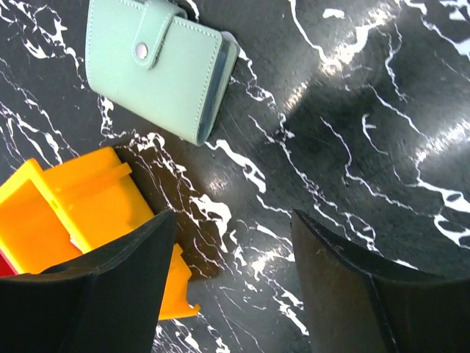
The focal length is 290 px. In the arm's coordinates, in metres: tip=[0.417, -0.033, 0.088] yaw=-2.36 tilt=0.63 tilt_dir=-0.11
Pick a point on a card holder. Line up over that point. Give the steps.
Card holder: pixel (160, 64)
Spot straight below the gripper: (274, 172)
Offset right in the picture ~ -0.077 m
Offset up in the picture ~ 0.073 m
Picture right, in the arm's axes = (cos(yaw), sin(yaw)) = (cos(-2.36), sin(-2.36)) = (-0.710, -0.704)
Picture up, in the arm's axes = (-sin(yaw), cos(yaw)) = (0.704, -0.710)
Move = offset right * picture right + offset up * picture up = -0.077 * (-0.710, -0.704) + 0.073 * (0.704, -0.710) = (0.106, 0.002) m
Goal = tip + move = (0.417, -0.033) + (0.106, 0.002) = (0.523, -0.031) m
Distance to move = sqrt(0.106**2 + 0.002**2) = 0.106 m
Lined up to begin with (within 0.02 m)? 0.106 >= 0.02, so no
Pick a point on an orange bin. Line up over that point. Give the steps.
Orange bin: pixel (62, 211)
Spot straight below the gripper: (274, 172)
Offset right in the picture ~ -0.128 m
Offset up in the picture ~ -0.022 m
Picture right, in the arm's axes = (cos(yaw), sin(yaw)) = (cos(-2.36), sin(-2.36)) = (-0.710, -0.704)
Picture up, in the arm's axes = (-sin(yaw), cos(yaw)) = (0.704, -0.710)
Move = offset right * picture right + offset up * picture up = -0.128 * (-0.710, -0.704) + (-0.022) * (0.704, -0.710) = (0.075, 0.106) m
Goal = tip + move = (0.417, -0.033) + (0.075, 0.106) = (0.492, 0.073) m
Distance to move = sqrt(0.075**2 + 0.106**2) = 0.130 m
Lined up to begin with (within 0.02 m)? 0.130 >= 0.02, so no
